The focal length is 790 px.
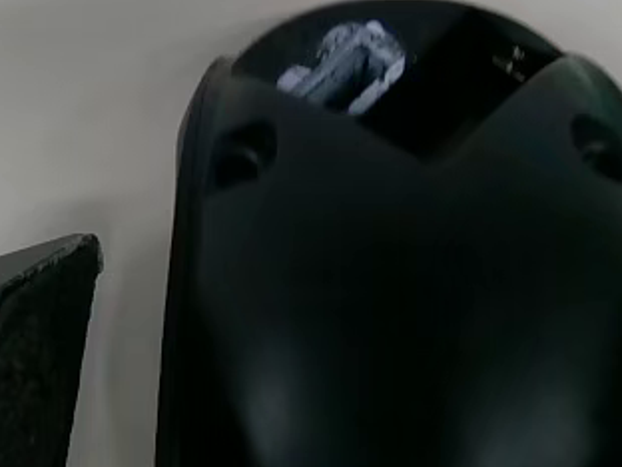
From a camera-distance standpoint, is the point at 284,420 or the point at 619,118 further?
the point at 619,118

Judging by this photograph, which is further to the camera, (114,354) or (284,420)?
(114,354)

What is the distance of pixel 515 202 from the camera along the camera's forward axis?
0.086 m

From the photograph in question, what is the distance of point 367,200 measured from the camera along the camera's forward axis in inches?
3.34

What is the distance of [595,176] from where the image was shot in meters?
0.089

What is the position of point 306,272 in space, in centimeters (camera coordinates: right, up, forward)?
(0.0, -0.4, 8.1)

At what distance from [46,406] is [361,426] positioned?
34 mm

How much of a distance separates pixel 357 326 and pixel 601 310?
0.025 m

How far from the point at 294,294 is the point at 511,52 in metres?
0.048

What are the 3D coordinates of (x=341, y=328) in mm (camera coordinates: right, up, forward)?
(3, -9, 80)

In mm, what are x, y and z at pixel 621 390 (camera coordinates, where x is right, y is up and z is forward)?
(31, -15, 80)

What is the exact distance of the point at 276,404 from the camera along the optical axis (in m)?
0.076

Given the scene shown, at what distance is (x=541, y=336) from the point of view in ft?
0.264

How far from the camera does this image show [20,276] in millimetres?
80

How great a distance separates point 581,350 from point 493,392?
1.0 cm

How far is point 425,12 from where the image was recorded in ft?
0.362

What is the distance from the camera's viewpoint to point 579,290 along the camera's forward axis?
8.3 centimetres

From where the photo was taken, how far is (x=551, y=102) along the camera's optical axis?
0.309 ft
